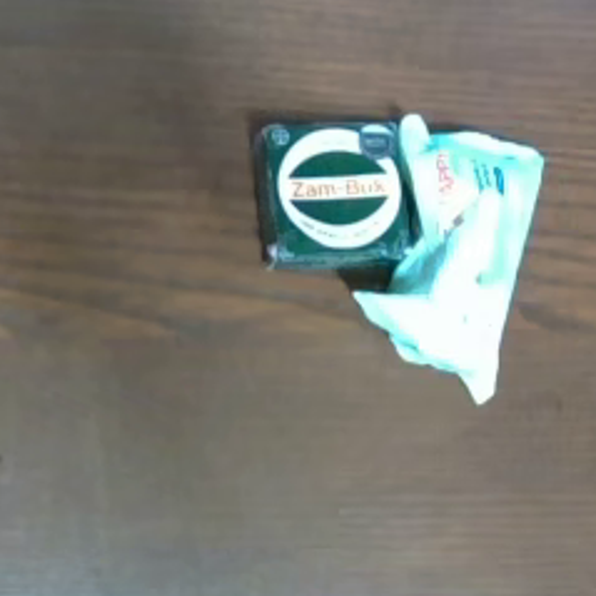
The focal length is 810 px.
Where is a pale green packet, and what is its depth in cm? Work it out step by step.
Position in the image: (442, 310)
Opposite edges: (419, 363), (480, 135)
Size in the image = √((480 − 419)² + (363 − 135)²) = 236 px
Physical size ≈ 10.8 cm
Distance = focal length × physical size / size in the image = 810 × 10.8 / 236 = 37.1 cm
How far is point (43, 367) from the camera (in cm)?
36.2
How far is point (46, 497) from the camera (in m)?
0.354
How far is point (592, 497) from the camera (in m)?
0.377
